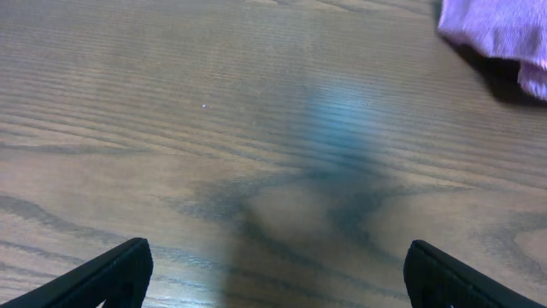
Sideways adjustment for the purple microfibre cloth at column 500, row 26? Estimate: 18.9 cm to the right.
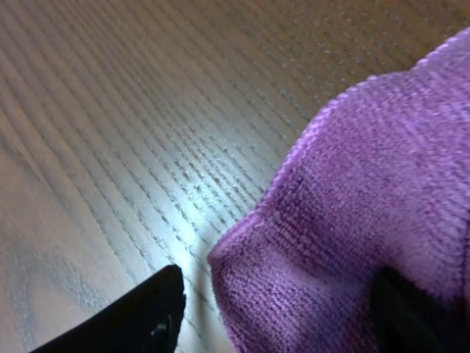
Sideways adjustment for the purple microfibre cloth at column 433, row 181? Estimate: 4.2 cm to the right.
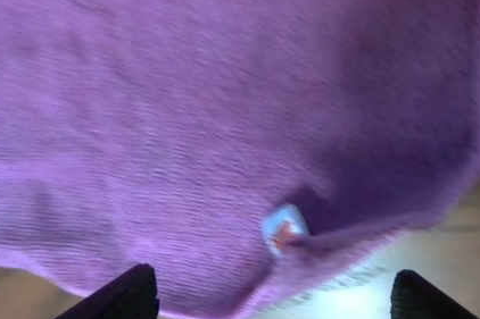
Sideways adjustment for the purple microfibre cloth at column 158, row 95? Estimate: 4.6 cm to the left.
